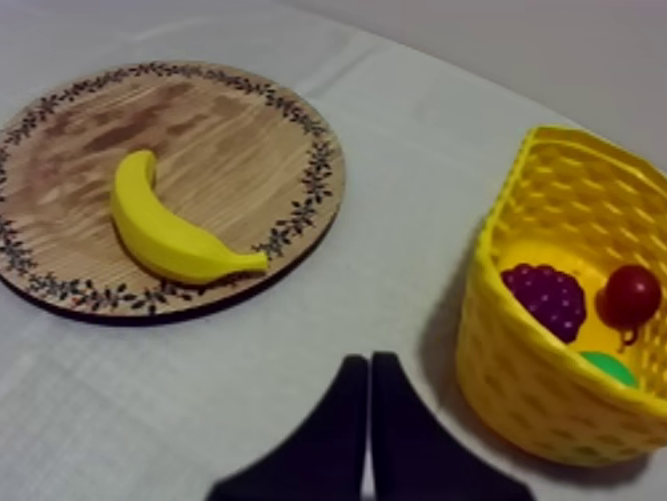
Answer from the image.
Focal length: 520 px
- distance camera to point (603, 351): 33.6 cm
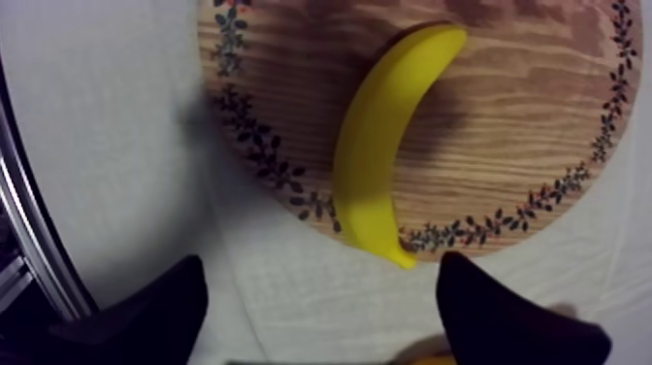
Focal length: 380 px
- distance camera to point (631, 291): 30.9 cm
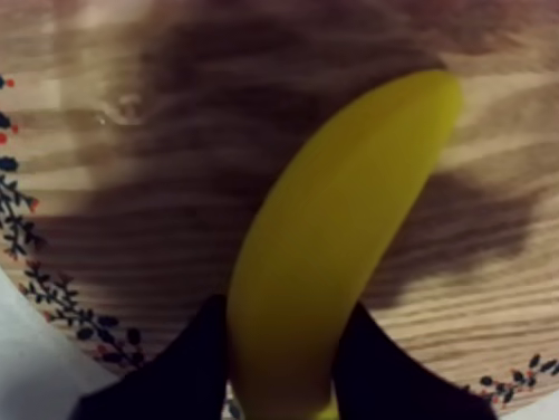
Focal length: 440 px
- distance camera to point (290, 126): 11.1 cm
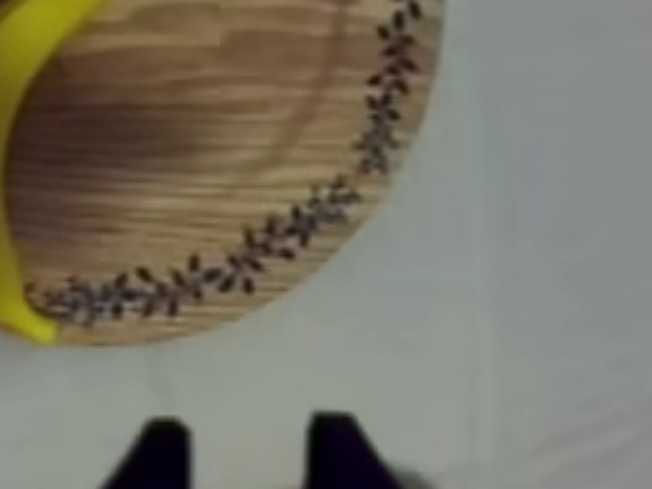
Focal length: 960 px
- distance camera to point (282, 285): 41.6 cm
